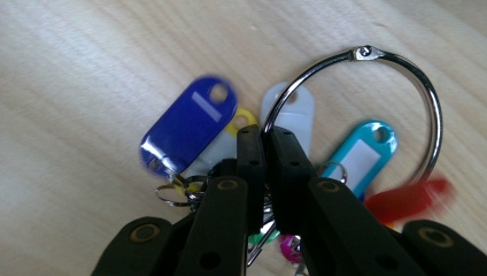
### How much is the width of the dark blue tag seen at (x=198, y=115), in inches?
about 0.8 inches

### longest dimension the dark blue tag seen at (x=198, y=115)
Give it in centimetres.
about 5.0 centimetres

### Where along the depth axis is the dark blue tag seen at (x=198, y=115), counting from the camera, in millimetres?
about 103 millimetres

